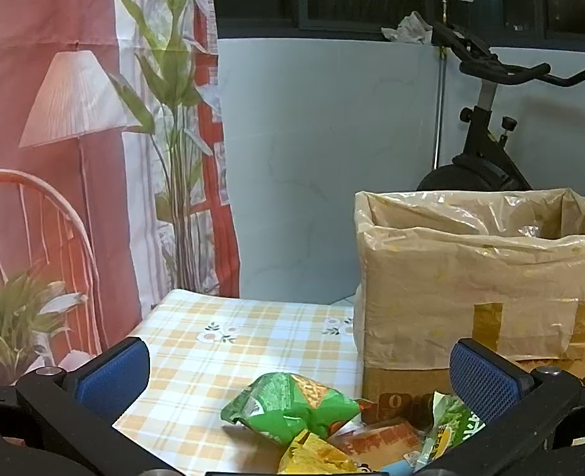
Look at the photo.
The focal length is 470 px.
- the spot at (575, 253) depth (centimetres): 38.2
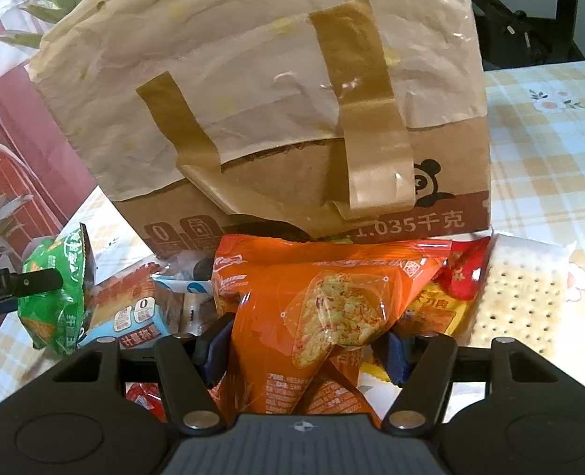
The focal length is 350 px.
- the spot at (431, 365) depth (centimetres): 7.4
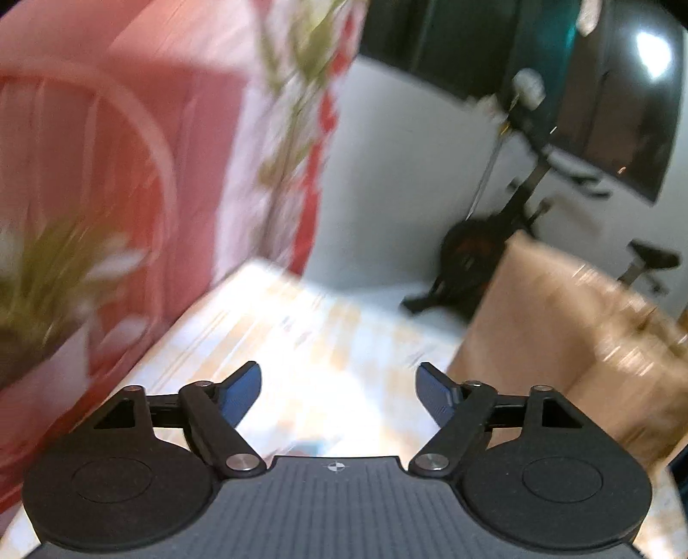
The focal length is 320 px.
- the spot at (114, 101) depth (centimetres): 18.9
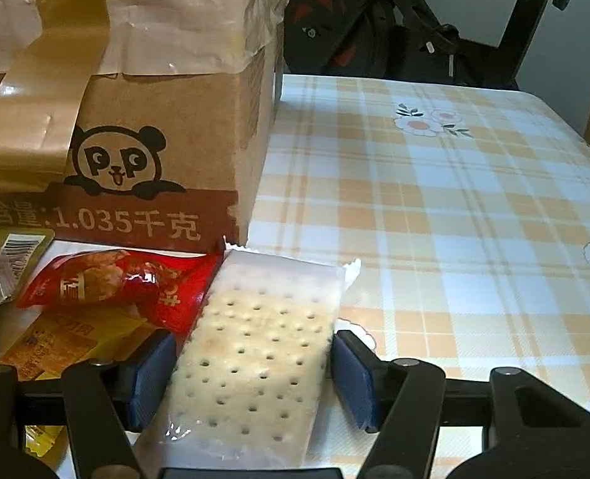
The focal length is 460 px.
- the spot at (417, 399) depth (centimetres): 8.0
